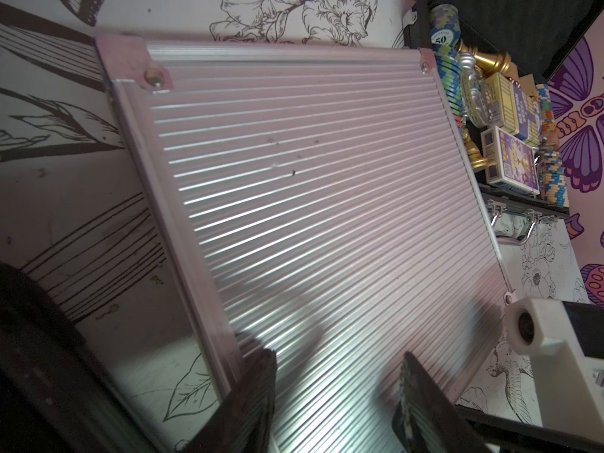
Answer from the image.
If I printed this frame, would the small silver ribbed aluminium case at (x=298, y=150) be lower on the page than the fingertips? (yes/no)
No.
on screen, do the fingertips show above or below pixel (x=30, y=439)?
Above.
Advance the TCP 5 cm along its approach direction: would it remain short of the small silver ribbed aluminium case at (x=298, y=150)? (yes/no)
Yes.
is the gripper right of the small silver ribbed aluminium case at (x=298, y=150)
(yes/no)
Yes.
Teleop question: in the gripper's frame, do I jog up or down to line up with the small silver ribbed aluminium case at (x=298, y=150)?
Up.
